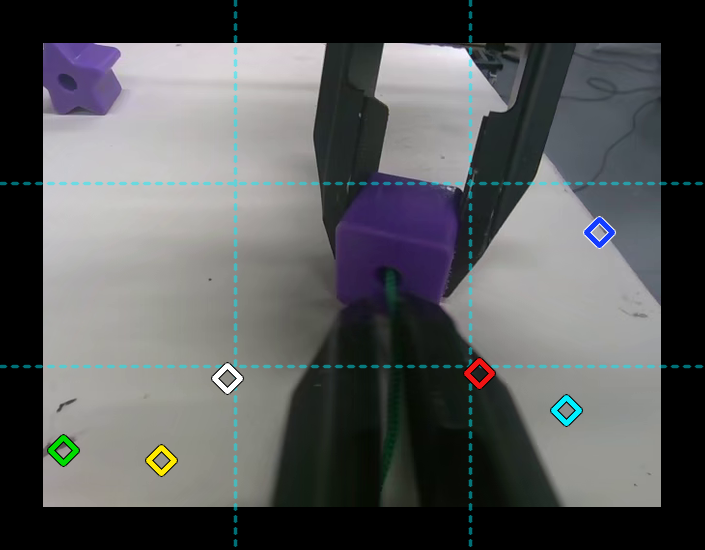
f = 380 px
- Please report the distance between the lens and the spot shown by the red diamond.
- Maybe 68 mm.
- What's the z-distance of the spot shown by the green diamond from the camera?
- That's 82 mm.
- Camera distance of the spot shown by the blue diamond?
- 143 mm, roughly.
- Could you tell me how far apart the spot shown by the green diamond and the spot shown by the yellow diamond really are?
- About 21 mm, straight-line.
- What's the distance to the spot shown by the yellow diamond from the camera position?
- It's roughly 82 mm from the lens.
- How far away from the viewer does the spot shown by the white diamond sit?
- Looks like 95 mm.
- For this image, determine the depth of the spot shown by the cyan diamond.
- 95 mm or so.
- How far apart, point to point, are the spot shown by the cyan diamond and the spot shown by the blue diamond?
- Best guess: 81 mm.
